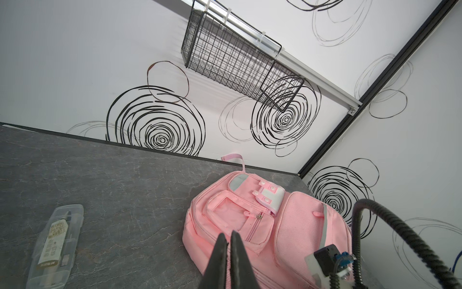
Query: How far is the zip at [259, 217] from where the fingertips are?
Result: I estimate 32.5 cm.
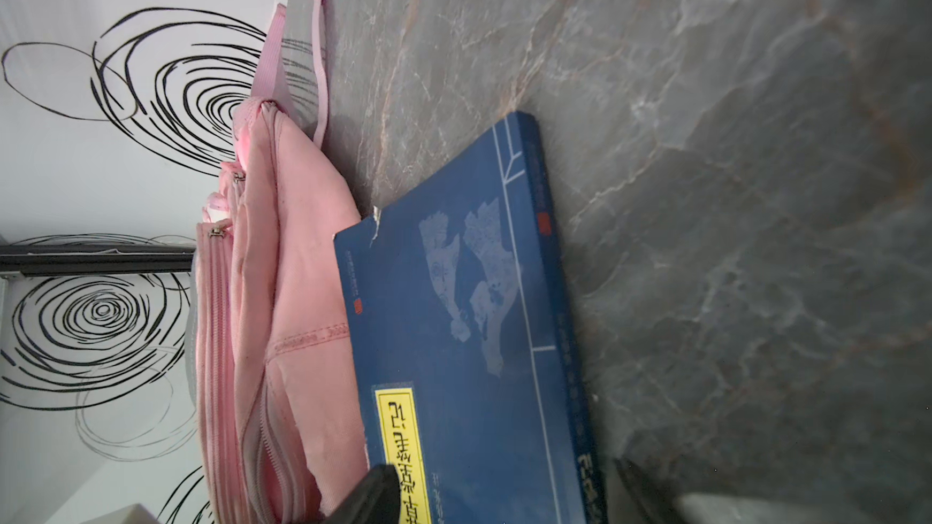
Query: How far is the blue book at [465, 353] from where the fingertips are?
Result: I estimate 4.5 cm.
